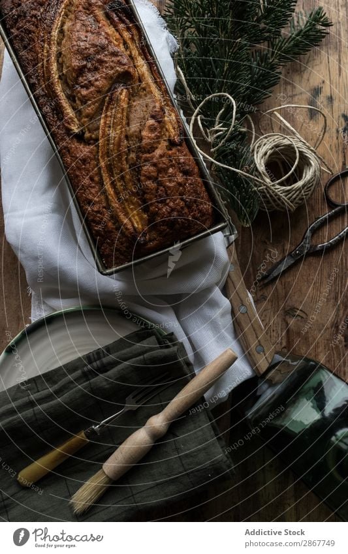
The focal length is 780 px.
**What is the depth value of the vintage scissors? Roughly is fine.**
0.79 metres

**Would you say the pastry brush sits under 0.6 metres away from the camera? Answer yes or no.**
no

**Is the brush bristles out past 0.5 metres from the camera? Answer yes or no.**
yes

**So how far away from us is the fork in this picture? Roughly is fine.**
0.72 metres

